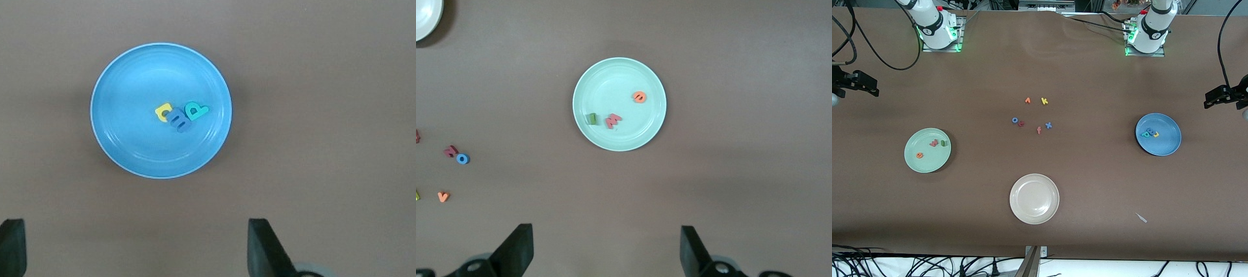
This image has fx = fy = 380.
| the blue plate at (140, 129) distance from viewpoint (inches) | 21.7 |
